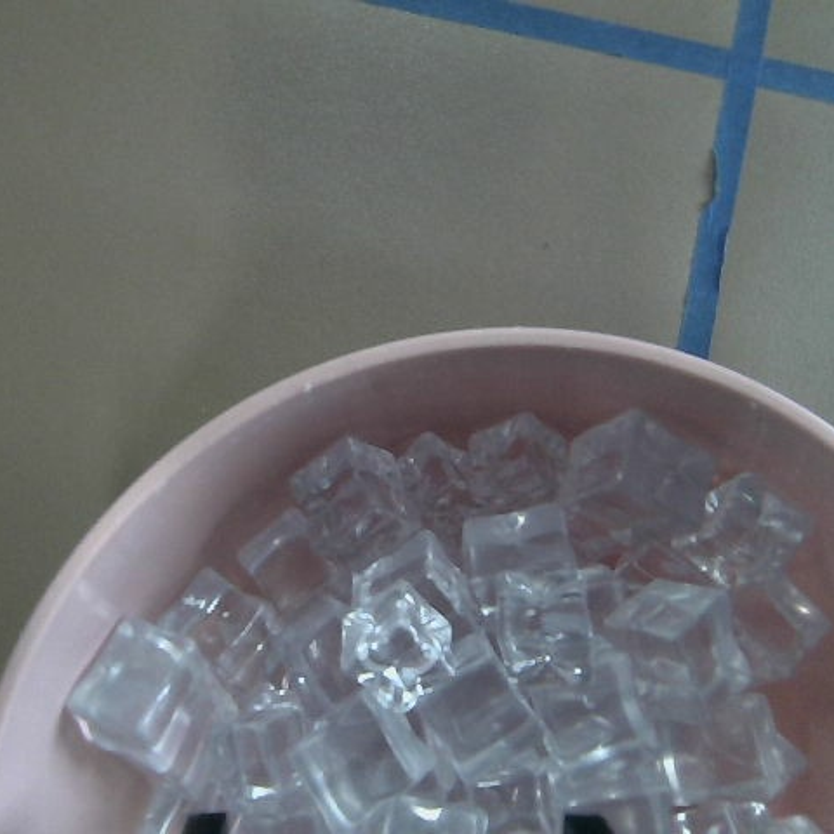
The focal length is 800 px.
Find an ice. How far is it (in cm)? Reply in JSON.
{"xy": [395, 638], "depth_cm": 17.9}
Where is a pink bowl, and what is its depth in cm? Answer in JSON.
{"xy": [212, 490], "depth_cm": 17.0}
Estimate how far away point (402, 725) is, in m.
0.178
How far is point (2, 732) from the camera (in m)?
0.140
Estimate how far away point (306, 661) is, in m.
0.190
